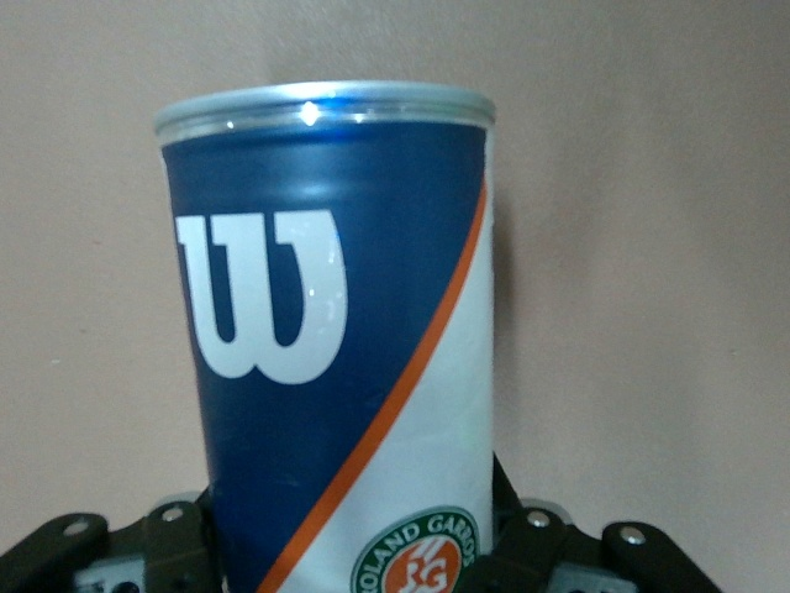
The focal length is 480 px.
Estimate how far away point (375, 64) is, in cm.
16.3
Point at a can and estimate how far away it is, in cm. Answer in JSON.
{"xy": [330, 203], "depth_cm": 7.8}
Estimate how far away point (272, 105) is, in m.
0.075
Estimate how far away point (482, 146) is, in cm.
9.2
